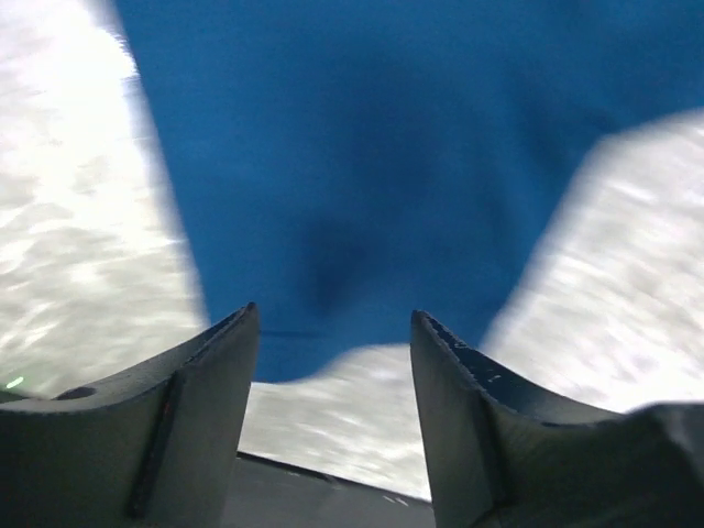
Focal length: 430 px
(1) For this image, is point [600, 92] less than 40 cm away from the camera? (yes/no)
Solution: yes
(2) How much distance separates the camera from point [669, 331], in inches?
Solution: 9.5
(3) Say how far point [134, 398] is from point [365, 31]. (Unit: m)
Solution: 0.138
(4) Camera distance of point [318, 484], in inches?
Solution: 11.2
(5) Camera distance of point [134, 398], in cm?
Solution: 7.0
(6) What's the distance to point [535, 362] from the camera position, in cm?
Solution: 24.5
